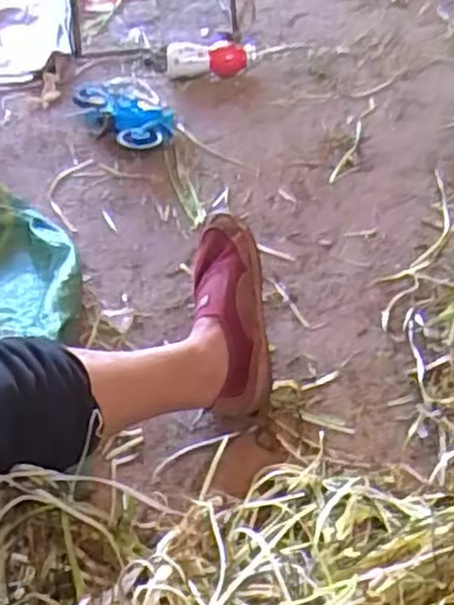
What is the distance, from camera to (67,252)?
3.066 ft

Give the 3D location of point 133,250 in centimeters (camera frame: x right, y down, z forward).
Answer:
(-12.9, -6.8, 102.9)

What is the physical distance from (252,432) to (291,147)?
0.573 metres

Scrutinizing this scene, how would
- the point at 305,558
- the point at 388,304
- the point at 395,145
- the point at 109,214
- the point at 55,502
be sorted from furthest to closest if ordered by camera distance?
the point at 395,145
the point at 109,214
the point at 388,304
the point at 305,558
the point at 55,502

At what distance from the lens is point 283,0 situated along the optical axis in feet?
5.455

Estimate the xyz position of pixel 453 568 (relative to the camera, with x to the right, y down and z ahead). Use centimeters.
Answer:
(20.4, 24.0, 63.9)

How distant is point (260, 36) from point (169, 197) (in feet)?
1.766

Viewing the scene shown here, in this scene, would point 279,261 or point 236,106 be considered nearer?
point 279,261

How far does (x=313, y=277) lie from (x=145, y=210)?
0.899ft

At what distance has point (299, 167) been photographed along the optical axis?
3.882ft

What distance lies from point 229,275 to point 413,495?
0.308m

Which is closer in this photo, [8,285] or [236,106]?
[8,285]

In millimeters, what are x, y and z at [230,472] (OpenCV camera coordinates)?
(4, 188, 790)

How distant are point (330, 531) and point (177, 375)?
210 millimetres

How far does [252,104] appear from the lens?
1327mm

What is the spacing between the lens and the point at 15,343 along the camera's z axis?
0.595 metres

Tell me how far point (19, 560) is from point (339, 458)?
36.2 centimetres

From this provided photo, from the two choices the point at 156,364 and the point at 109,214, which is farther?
the point at 109,214

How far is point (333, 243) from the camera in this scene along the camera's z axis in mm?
1046

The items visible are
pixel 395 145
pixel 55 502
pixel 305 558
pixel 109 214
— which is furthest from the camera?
pixel 395 145

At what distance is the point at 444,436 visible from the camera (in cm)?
80.3

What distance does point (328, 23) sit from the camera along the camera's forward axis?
61.93 inches

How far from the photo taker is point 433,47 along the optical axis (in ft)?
4.955
